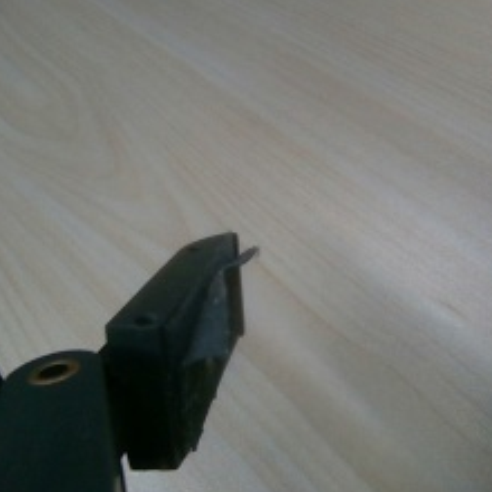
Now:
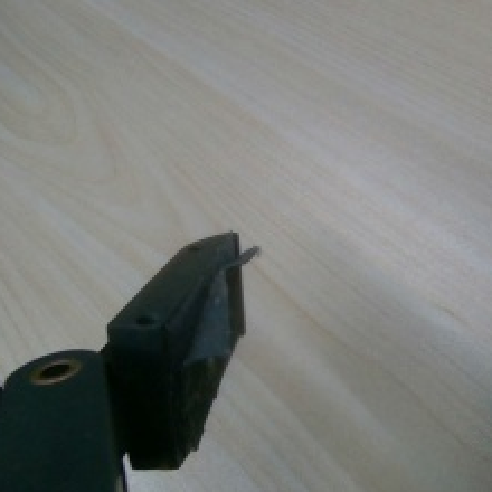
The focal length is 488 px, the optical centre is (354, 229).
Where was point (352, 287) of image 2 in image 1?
[353, 282]
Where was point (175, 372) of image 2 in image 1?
on the gripper
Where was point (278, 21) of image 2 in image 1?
[280, 18]
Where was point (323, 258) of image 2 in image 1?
[324, 253]
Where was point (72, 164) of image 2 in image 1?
[74, 159]
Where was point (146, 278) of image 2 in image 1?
[148, 273]
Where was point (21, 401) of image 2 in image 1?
on the gripper
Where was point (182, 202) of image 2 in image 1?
[184, 197]
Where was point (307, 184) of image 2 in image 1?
[309, 180]
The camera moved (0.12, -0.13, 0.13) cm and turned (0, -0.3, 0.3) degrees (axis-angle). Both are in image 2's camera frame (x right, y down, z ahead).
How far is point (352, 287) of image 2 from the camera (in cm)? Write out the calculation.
Same point in image 1: (353, 282)
Lens distortion: small
Corrected for the turn = (353, 282) rotated by (0, 0.3, -0.3) degrees = (356, 282)
Shift in y = 282 − 287 = -5 px, too small to triangulate
Depth ≈ 13.4 cm
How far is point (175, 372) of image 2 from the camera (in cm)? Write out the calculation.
Same point in image 1: it moves with the camera, so can't triangulate
Depth ≈ 6.9 cm
